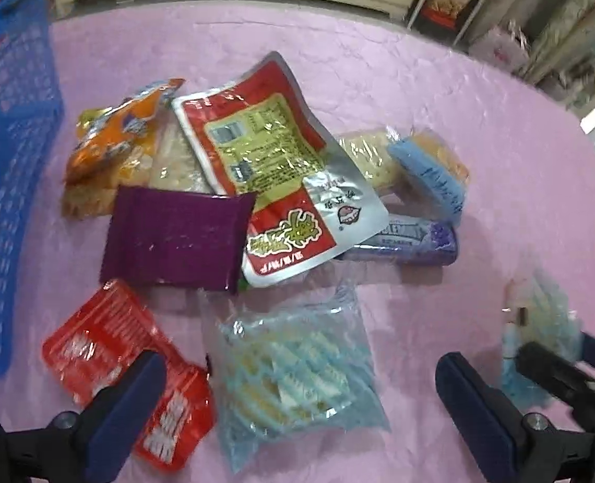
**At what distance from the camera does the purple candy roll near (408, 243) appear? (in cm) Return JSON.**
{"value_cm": 17.3}

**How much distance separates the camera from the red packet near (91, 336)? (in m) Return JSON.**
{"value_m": 0.120}

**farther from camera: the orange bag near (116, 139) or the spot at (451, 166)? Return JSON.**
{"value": "spot at (451, 166)"}

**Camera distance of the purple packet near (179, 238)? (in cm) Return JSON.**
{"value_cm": 13.9}

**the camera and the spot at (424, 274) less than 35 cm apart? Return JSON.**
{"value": true}

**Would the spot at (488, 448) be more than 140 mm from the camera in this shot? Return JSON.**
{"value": false}

